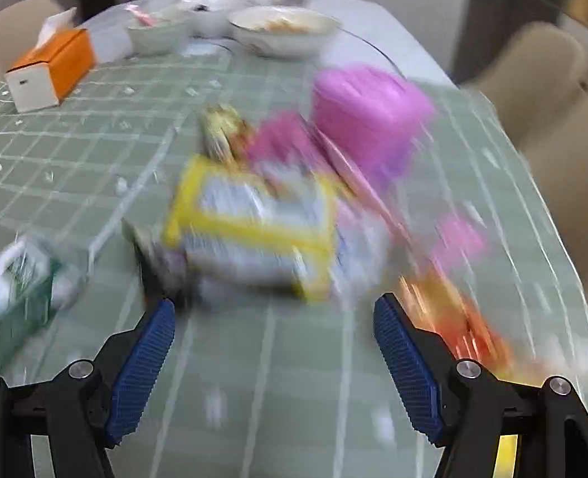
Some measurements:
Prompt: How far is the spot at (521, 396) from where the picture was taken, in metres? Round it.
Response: 0.07 m

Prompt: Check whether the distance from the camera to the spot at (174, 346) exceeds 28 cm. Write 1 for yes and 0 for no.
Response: 0

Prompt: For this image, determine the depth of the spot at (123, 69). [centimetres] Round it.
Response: 45 cm

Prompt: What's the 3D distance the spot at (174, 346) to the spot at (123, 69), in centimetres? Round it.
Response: 46 cm

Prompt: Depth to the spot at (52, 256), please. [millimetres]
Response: 221 mm

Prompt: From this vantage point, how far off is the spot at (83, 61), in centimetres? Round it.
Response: 43 cm

